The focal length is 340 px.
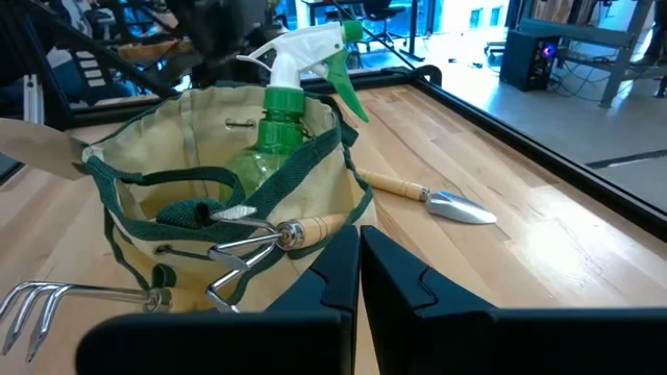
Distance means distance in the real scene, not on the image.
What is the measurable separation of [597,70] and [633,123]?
70.3 cm

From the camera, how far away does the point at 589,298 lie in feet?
0.879

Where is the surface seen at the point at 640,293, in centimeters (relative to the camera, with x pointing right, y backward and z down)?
(24.7, -26.9, 8.6)

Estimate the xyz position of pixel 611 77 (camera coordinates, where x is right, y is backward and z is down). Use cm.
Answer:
(225.6, -271.1, -87.8)

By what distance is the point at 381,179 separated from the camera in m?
0.416

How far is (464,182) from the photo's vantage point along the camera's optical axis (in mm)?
419

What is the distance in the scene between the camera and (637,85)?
3038 millimetres

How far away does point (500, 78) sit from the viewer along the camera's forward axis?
340.8 cm

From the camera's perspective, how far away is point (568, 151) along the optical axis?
7.268 ft

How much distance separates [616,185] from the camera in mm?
364

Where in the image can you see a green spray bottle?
(279, 124)

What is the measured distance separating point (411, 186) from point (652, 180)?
228.5cm

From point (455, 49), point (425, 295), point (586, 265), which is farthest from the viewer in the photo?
point (455, 49)

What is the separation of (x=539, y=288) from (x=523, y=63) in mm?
3460

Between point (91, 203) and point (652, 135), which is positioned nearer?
point (91, 203)

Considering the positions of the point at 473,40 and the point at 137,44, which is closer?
the point at 137,44

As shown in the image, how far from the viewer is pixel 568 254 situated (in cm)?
30.9

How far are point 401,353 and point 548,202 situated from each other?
15.20 inches
